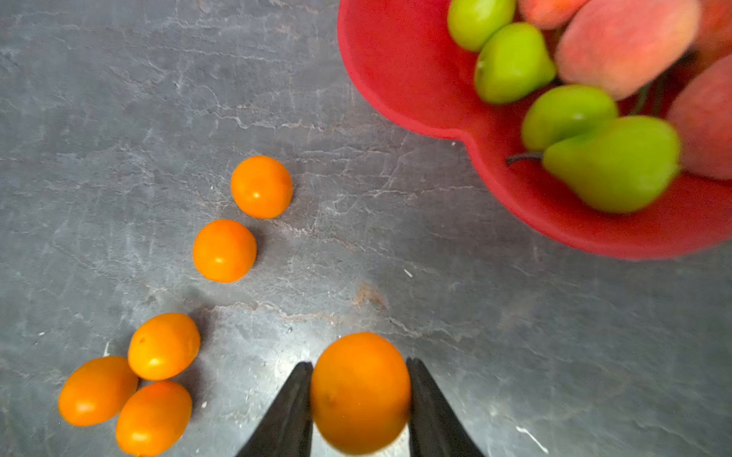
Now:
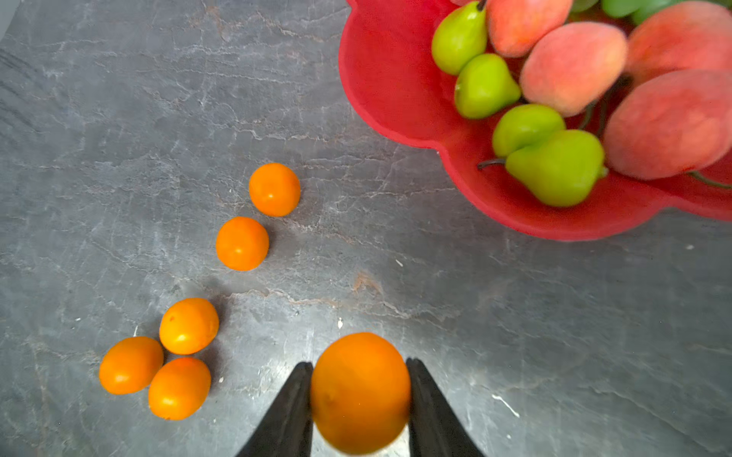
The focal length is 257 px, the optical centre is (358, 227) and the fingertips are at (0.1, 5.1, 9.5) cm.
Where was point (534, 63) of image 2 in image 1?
[577, 34]
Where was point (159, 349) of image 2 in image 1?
[131, 373]
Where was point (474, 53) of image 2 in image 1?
[501, 23]
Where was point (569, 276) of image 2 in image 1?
[608, 291]
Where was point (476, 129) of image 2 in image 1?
[501, 117]
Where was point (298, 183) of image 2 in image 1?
[289, 180]
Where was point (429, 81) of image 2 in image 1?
[444, 58]
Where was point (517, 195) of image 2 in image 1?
[554, 197]
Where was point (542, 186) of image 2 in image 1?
[594, 186]
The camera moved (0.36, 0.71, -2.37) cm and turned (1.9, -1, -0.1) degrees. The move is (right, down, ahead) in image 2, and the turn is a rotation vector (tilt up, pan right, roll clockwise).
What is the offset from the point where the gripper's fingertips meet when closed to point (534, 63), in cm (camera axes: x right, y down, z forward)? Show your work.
Same point in image 1: (577, 34)
Lens distortion: small
Without the rotation = (577, 34) rotated by (-1.9, 1, 0.1) degrees = (580, 45)
Shift in x = 580 − 534 = 46 px
Pixels from centre = 580 − 358 = 222 px
Depth = (focal length × move right − pixels from centre × move ahead) ÷ shift = (257 × 0.36 − 222 × (-2.37)) ÷ 46 = (92.52 − (-526.14)) ÷ 46 = 618.66 ÷ 46 = 13.4 cm
Right of the camera ≈ 9.2 cm
Down from the camera ≈ -8.0 cm
From the fingertips = (right, down, depth) − fingertips = (9.2, -8.0, 13.4) − (0.1, 5.1, 9.5) = (9.1, -13.1, 3.9) cm
Between the fingers? no
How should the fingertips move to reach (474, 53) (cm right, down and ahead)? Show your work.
Same point in image 1: (501, 23)
Lens distortion: small
Without the rotation = (501, 23) rotated by (-1.9, 1, 0.1) degrees = (504, 35)
Shift in x = 504 − 474 = 30 px
Pixels from centre = 504 − 358 = 146 px
Depth = (focal length × move right − pixels from centre × move ahead) ÷ shift = (257 × 0.36 − 146 × (-2.37)) ÷ 30 = (92.52 − (-346.02)) ÷ 30 = 438.54 ÷ 30 = 14.6 cm
Right of the camera ≈ 6.6 cm
Down from the camera ≈ -9.3 cm
From the fingertips = (right, down, depth) − fingertips = (6.6, -9.3, 14.6) − (0.1, 5.1, 9.5) = (6.5, -14.4, 5.1) cm
Between the fingers? no
